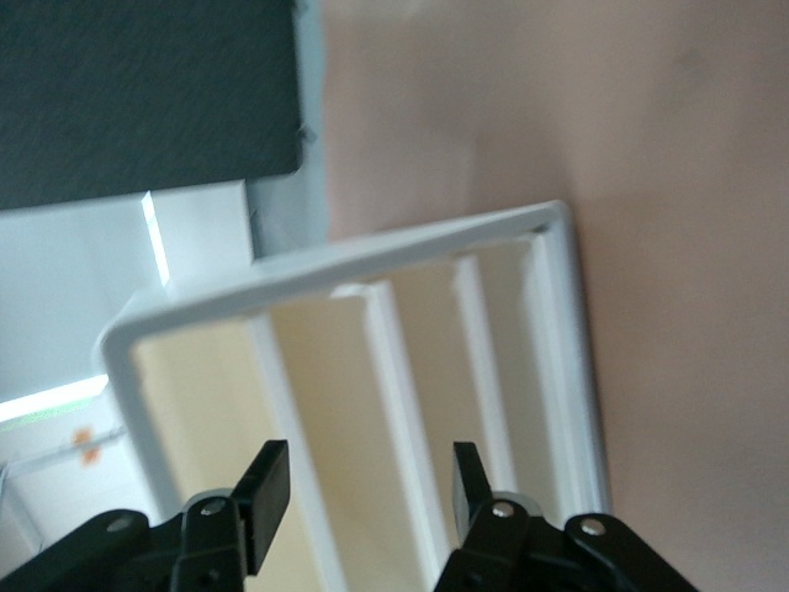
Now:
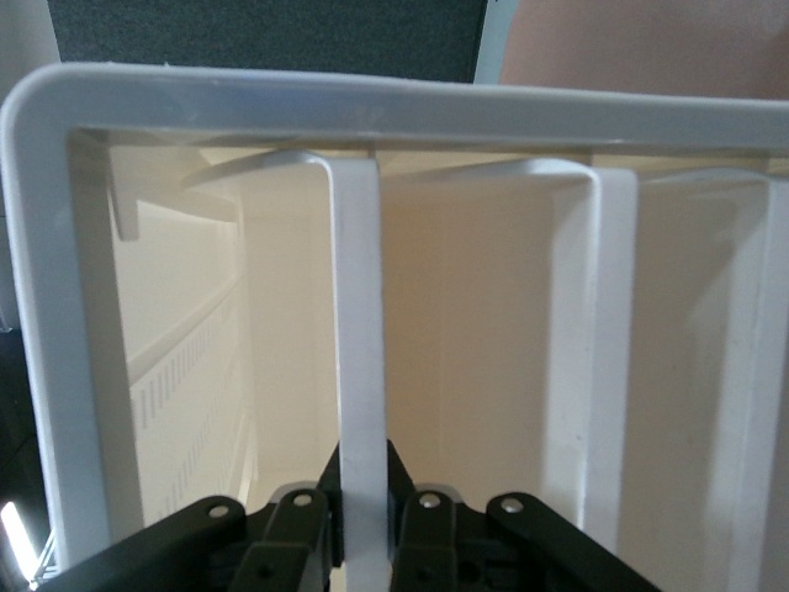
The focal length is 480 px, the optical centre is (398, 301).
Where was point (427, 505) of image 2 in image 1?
on the gripper
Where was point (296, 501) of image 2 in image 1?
on the gripper
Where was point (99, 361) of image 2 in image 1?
[157, 446]
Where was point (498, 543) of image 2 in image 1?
on the gripper
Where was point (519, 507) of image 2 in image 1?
on the gripper
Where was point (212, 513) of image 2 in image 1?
on the gripper
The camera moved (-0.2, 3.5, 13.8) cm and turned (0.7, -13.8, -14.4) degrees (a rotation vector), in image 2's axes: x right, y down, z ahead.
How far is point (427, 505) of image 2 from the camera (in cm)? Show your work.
Same point in image 1: it moves with the camera, so can't triangulate
Depth ≈ 11.7 cm
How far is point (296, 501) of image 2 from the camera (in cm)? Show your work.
Same point in image 1: it moves with the camera, so can't triangulate
Depth ≈ 11.8 cm
